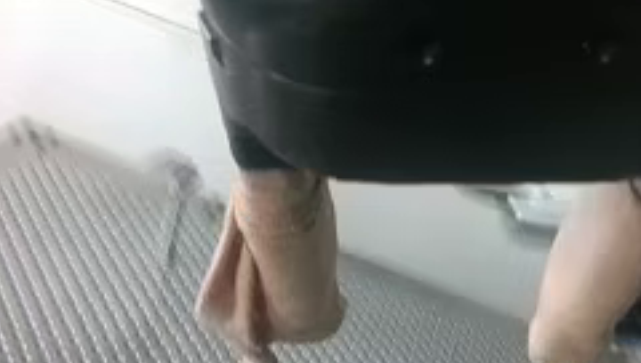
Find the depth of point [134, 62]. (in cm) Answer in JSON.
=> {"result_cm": 146.9}
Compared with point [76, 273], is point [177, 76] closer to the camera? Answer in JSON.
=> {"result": false}
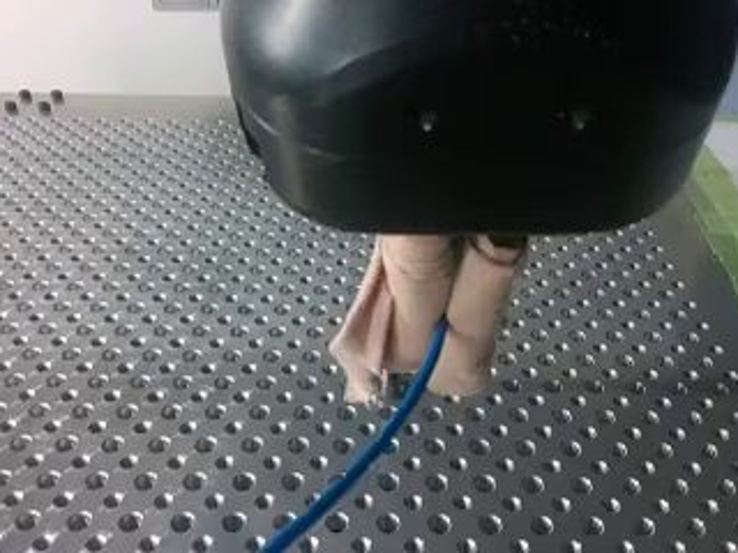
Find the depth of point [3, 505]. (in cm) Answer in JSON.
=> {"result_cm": 28.3}
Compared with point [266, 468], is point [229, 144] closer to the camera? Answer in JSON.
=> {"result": false}
